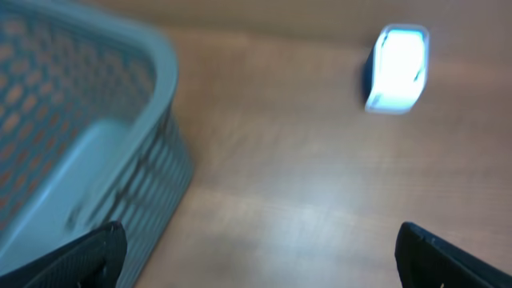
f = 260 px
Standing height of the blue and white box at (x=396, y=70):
9.3cm
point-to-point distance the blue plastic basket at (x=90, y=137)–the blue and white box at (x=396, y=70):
58.2cm
